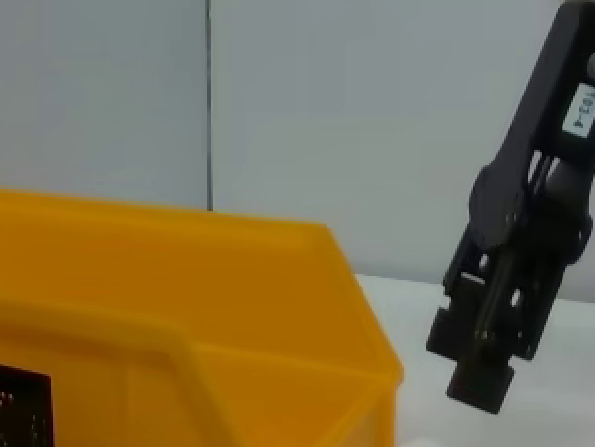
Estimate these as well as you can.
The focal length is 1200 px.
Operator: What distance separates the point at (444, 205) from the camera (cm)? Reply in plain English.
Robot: Roughly 85.2 centimeters from the viewpoint.
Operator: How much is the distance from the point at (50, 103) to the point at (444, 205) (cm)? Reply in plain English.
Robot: About 30.0 centimeters apart.
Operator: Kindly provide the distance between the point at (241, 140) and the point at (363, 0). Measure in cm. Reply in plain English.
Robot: About 14.0 centimeters.
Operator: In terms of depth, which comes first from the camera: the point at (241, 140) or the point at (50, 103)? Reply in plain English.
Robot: Should be the point at (50, 103).
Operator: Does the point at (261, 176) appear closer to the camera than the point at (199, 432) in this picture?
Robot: Nope.
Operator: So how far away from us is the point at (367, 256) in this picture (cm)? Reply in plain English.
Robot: Roughly 88.0 centimeters from the viewpoint.
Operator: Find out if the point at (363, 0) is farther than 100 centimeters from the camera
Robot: Nope.
